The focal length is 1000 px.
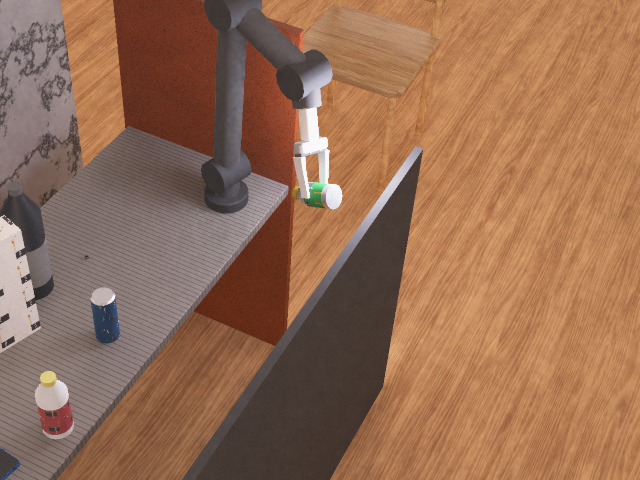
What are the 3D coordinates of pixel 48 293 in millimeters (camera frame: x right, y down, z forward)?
(-627, 124, 2313)

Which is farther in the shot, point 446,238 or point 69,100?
point 446,238

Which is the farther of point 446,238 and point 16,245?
point 446,238

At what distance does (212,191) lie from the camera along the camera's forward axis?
2.554 meters

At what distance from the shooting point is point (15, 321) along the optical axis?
2.167m

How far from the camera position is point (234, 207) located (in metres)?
2.536

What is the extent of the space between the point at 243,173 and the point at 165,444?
0.848m

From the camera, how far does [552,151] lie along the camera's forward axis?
12.770 ft

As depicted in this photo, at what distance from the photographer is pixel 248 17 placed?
2.149 meters

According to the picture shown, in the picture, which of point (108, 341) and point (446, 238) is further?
point (446, 238)

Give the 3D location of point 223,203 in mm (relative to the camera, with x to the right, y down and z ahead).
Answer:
(-243, -92, 2524)

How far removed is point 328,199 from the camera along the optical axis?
88.71 inches

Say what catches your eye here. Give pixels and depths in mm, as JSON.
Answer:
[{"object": "can", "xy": [105, 315], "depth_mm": 2153}]

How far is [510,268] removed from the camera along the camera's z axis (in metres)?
3.416

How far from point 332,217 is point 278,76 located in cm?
135.8

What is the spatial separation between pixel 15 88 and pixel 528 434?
1729mm

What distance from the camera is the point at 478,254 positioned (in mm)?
3456

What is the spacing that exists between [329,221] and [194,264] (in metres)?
1.173
